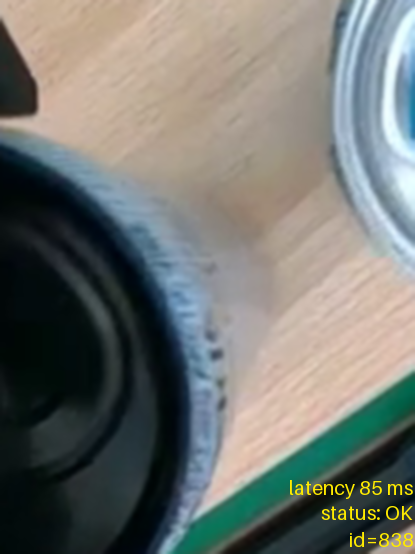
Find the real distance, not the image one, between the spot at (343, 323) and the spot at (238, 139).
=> 5.4 cm
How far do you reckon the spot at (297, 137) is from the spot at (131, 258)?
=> 15.4 cm
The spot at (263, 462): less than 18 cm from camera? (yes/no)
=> No
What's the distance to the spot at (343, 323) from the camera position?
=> 24.0 cm
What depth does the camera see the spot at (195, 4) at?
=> 23.0 cm
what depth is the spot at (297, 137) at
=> 23.3 cm
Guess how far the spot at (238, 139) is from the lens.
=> 23.4 cm
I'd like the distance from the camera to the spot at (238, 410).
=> 24.8 cm
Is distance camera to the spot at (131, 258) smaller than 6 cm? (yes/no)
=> No
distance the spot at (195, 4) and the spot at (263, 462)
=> 12.1 cm
